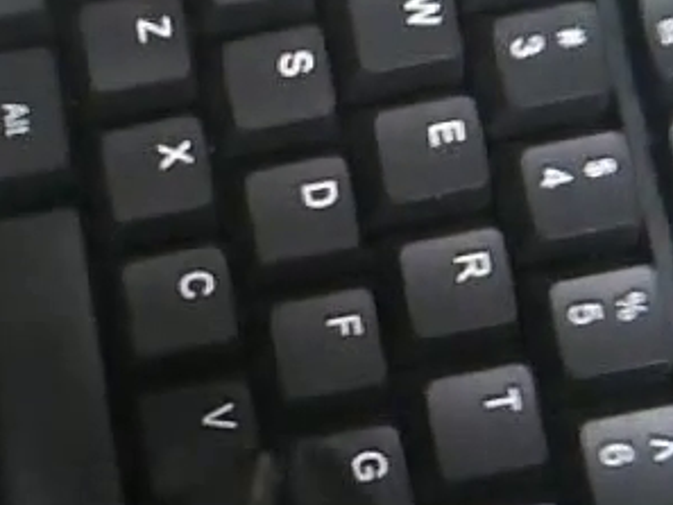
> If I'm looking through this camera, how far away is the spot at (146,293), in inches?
6.0 inches.
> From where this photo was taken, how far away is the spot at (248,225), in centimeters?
15.5 centimeters.
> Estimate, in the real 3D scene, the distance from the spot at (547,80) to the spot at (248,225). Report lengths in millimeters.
46 millimeters.
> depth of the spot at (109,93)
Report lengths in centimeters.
15.7 centimeters.
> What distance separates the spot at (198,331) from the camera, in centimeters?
15.2 centimeters.
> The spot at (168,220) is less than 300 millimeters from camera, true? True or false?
True.
